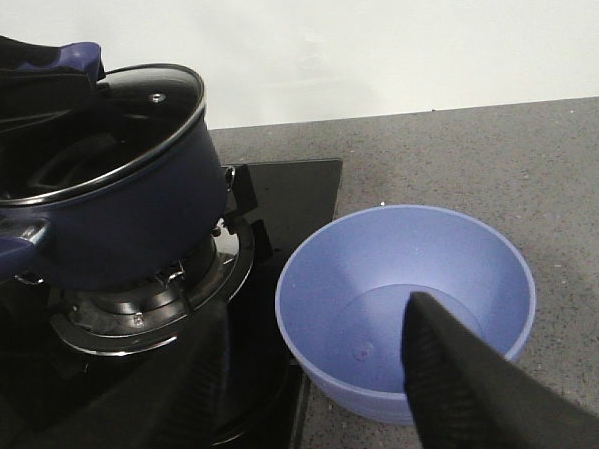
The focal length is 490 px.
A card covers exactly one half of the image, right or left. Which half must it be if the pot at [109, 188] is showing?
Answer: right
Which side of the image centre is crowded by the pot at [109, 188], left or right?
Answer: left
